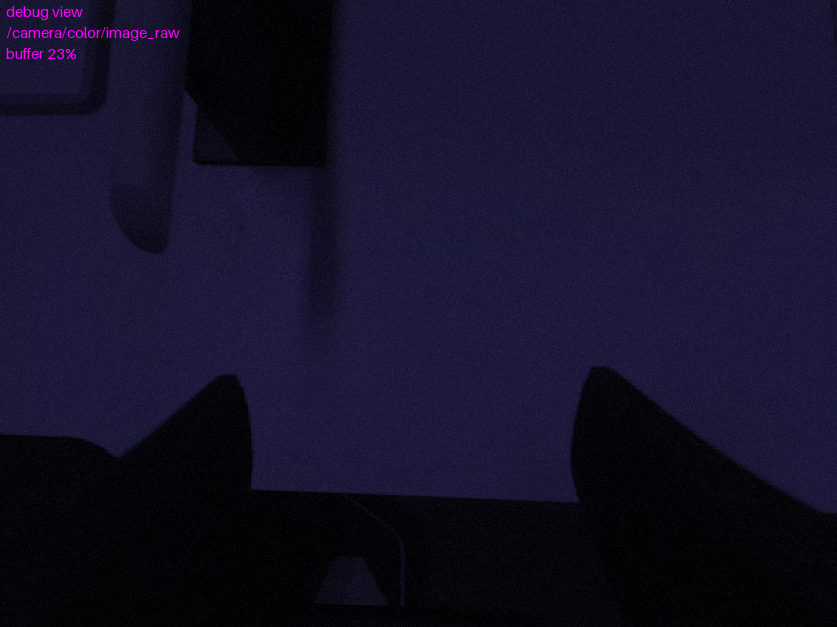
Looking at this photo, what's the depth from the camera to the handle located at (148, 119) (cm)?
~23.5 cm.
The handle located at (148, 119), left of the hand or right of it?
Left.
